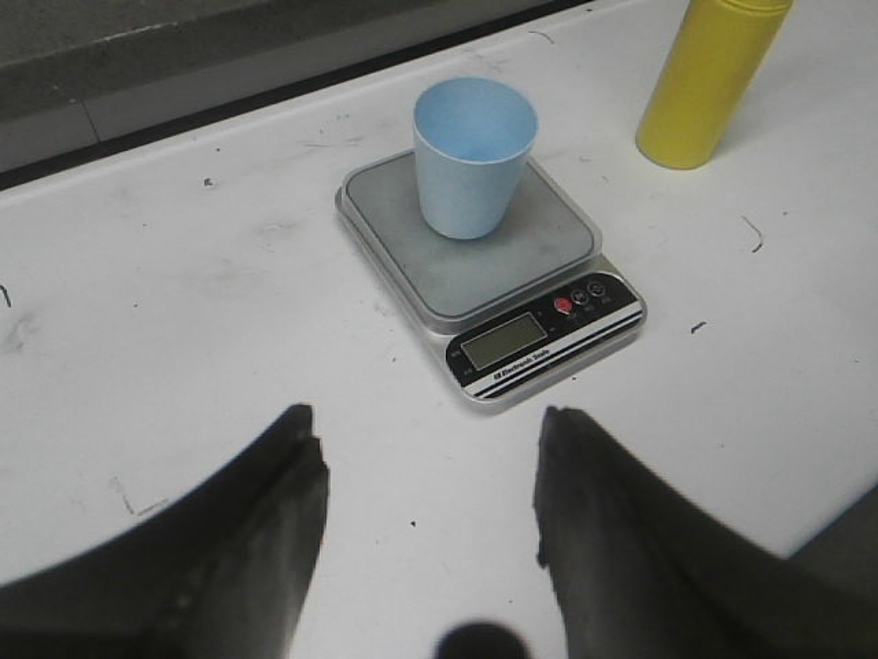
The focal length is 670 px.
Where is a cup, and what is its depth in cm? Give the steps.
Location: (473, 122)
Edge pixels: (475, 77), (475, 238)
Apparent size = 238 - 77 = 161 px
Real size ~ 9.9 cm
Distance from the camera = focal length * real size / apparent size = 670 * 9.9 / 161 = 41.2 cm
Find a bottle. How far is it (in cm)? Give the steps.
Location: (723, 37)
Edge pixels: (670, 53), (743, 91)
Apparent size = sqrt((743 - 670)**2 + (91 - 53)**2) = 82 px
Real size ~ 6.0 cm
Distance from the camera = focal length * real size / apparent size = 670 * 6.0 / 82 = 49.0 cm
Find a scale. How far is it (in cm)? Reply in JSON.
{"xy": [516, 308], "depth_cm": 43.7}
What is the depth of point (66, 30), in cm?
45.0
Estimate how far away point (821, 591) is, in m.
0.07
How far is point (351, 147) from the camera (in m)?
0.55
